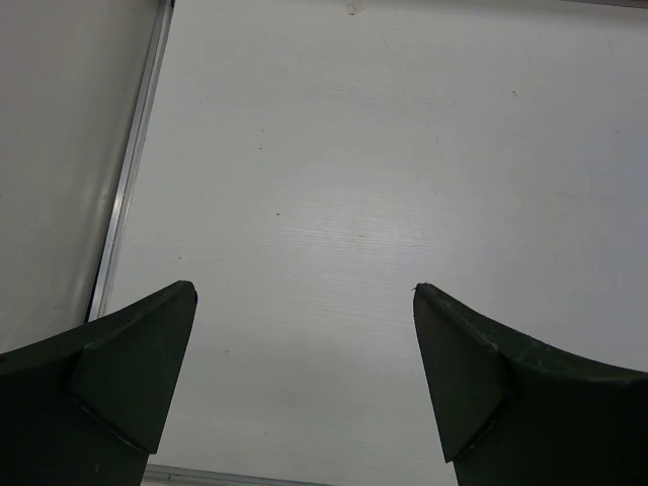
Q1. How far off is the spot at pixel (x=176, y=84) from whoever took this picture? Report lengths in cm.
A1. Roughly 55.6 cm

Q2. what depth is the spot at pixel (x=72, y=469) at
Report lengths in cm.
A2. Roughly 8.0 cm

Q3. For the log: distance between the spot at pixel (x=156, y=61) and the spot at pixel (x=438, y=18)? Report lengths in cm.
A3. Roughly 41.7 cm

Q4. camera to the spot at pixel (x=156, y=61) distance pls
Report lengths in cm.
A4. Roughly 56.4 cm

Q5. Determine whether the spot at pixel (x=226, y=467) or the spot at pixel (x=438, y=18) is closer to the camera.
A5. The spot at pixel (x=226, y=467)

